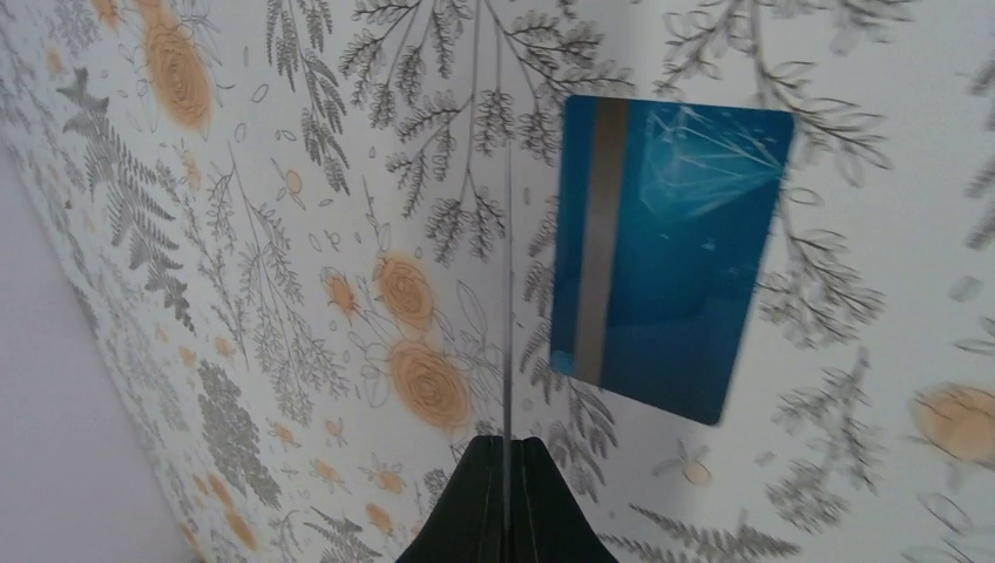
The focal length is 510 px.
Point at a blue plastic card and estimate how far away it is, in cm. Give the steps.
Pixel: (663, 257)
Edge pixels: (556, 253), (758, 269)
Span in pixels = √((758 − 556)² + (269 − 253)²) = 203 px
Actual span ≈ 5.3 cm
Depth = focal length × actual span ÷ span in pixels = 510 × 5.3 ÷ 203 = 13.3 cm
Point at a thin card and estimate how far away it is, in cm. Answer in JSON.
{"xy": [507, 235], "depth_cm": 15.6}
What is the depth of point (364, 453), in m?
0.256
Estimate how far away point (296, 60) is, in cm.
17.6
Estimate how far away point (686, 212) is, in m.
0.123
